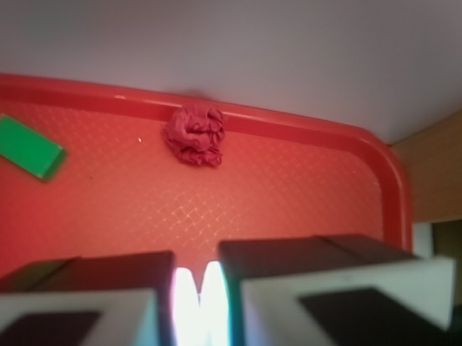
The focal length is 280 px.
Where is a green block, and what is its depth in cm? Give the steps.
Location: (10, 137)
Endpoints: (15, 163), (33, 131)
Apparent span = sqrt((33 - 15)^2 + (163 - 131)^2) = 37 px
Physical span ≈ 2.7 cm
Depth = focal length * physical span / apparent span = 280 * 2.7 / 37 = 20.4 cm
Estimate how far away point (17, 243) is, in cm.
19.2
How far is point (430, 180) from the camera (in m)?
0.202
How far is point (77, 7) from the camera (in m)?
0.156
